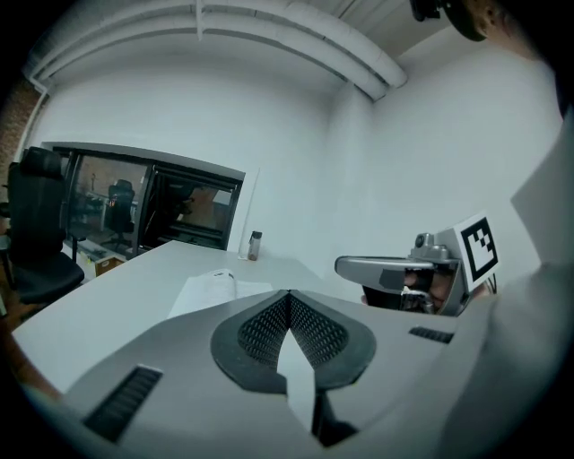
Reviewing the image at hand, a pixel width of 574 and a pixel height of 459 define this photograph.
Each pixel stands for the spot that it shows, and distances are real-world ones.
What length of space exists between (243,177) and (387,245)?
46.45 inches

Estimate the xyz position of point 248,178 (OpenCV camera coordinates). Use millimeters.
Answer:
(-293, -368, 966)

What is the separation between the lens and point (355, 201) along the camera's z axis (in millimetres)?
853

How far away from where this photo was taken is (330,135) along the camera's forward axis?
3.631ft

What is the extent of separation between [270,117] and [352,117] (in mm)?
691

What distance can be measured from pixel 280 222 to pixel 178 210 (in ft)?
3.365

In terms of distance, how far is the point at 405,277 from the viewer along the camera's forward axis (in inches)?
4.11

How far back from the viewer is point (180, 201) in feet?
3.667

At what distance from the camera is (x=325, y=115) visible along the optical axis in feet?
3.818

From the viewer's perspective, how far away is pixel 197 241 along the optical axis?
1.215 m

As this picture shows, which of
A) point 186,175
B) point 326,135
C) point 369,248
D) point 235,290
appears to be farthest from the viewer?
point 326,135

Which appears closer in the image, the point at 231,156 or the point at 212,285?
the point at 212,285

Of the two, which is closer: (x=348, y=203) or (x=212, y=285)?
(x=212, y=285)

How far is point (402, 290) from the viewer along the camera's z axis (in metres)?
0.104

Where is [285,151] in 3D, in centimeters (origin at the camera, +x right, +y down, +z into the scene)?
(-1.8, -65.0, 105.8)

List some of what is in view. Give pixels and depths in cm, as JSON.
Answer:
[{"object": "book", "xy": [215, 288], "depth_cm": 36.7}]

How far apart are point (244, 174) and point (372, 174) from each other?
3.254 ft

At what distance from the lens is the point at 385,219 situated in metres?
0.752
